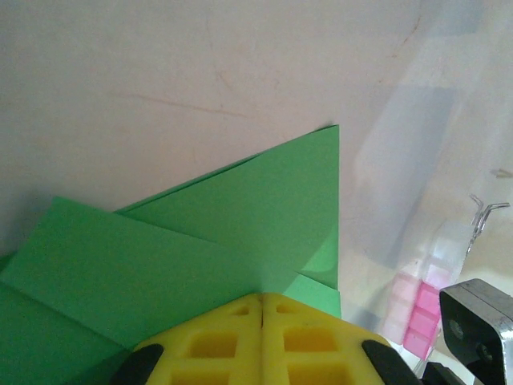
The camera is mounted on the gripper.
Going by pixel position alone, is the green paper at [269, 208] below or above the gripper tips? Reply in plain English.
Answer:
The green paper at [269, 208] appears above the gripper tips in the photo.
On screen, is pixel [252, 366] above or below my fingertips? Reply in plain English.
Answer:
In the shot, pixel [252, 366] is below the fingertips.
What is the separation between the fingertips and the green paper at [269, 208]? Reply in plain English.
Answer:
Straight-line range from the fingertips to the green paper at [269, 208]: 33 mm.
